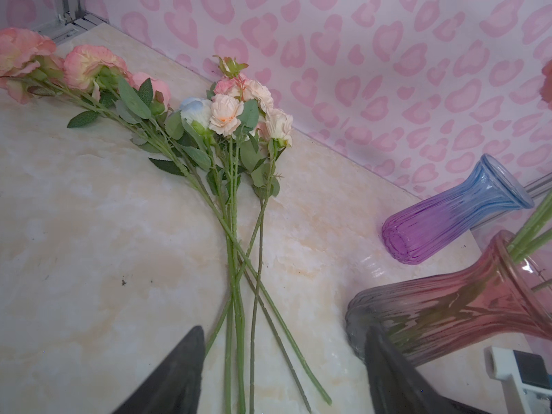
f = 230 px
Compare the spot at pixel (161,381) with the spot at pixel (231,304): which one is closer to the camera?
spot at pixel (161,381)
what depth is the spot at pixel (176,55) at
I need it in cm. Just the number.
51.1
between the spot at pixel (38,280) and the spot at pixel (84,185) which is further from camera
spot at pixel (84,185)
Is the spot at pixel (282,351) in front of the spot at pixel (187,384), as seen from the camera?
no
